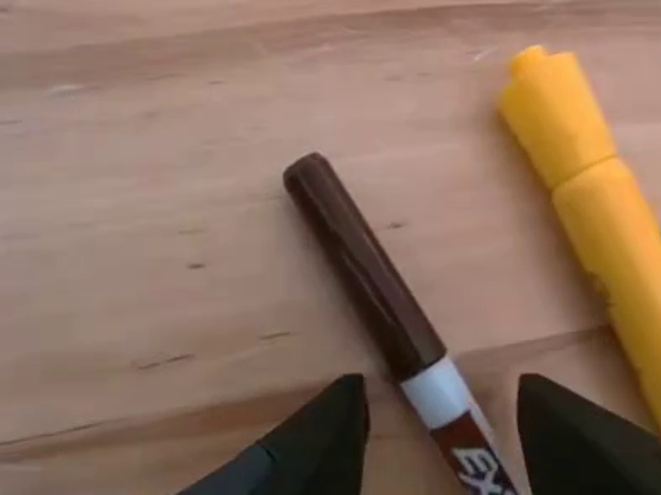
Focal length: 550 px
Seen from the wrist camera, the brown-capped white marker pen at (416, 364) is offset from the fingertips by 6 millimetres to the left.
